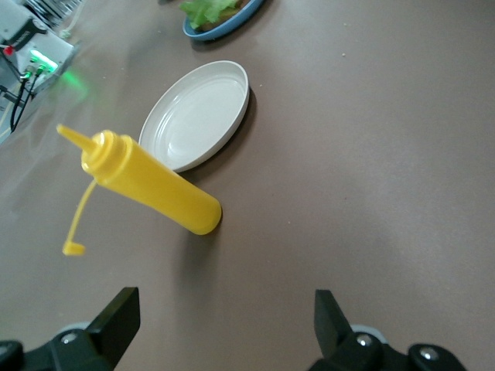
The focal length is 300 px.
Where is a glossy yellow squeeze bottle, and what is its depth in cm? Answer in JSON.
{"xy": [122, 168], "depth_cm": 22.5}
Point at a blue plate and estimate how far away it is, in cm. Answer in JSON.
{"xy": [224, 30], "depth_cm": 52.7}
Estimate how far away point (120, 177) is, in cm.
22.5
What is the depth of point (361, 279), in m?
0.234
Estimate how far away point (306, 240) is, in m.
0.273
